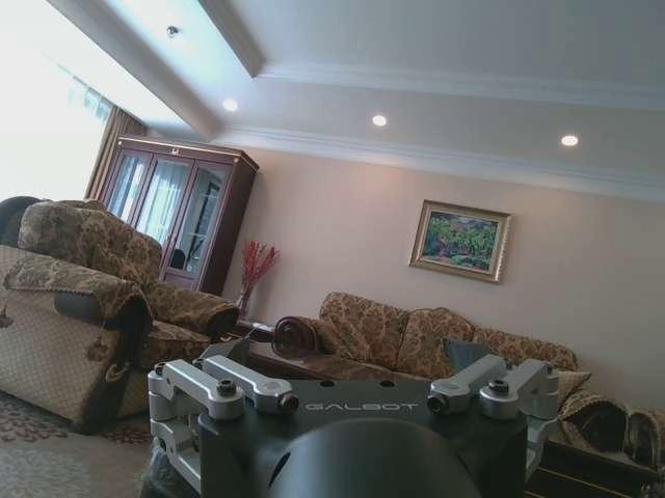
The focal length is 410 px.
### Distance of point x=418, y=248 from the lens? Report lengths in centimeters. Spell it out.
three hundred sixty-nine centimetres

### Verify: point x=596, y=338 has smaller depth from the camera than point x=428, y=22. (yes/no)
no

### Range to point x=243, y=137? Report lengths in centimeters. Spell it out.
four hundred forty-three centimetres

